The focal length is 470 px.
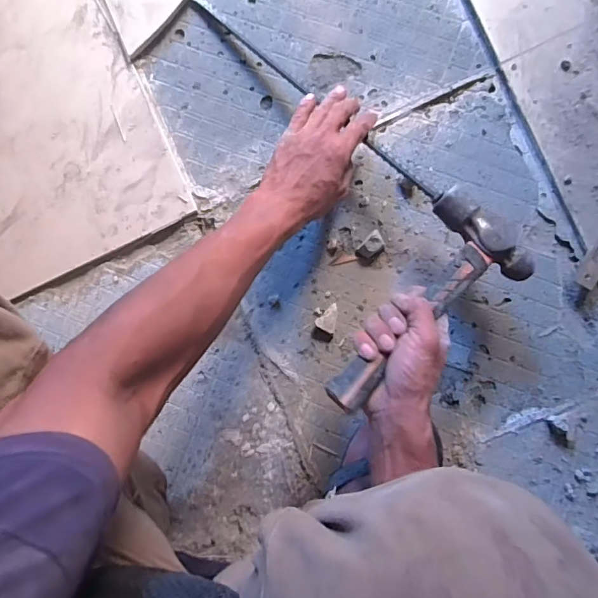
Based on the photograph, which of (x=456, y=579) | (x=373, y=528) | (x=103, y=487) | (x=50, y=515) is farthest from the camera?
(x=103, y=487)

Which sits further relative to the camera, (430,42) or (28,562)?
(430,42)

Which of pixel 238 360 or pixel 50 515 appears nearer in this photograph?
pixel 50 515

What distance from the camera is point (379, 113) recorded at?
56.2 centimetres

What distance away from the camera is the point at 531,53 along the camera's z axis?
21.00 inches

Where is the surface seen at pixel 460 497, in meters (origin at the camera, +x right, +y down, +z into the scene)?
(0.064, 0.078, 0.185)

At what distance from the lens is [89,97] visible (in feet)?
1.925

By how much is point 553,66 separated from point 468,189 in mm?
162

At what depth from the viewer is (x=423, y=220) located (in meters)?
0.556

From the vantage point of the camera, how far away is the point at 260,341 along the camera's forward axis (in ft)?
1.912

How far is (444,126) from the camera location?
555 mm

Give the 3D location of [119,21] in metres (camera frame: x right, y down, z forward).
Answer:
(-0.222, -0.342, 0.577)

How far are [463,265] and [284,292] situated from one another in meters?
0.215

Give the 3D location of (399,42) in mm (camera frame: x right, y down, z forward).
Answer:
(120, -306, 559)

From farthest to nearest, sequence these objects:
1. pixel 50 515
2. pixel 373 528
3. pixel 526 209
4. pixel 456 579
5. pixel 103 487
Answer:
pixel 526 209 > pixel 103 487 > pixel 50 515 > pixel 373 528 > pixel 456 579

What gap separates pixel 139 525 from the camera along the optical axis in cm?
40.0

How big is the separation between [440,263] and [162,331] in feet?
1.177

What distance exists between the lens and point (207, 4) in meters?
0.574

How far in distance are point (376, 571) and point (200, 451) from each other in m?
0.471

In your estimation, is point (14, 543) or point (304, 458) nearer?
point (14, 543)

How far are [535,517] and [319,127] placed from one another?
39.9 centimetres

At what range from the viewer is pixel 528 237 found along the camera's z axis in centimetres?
54.7

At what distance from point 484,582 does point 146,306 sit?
0.250 m
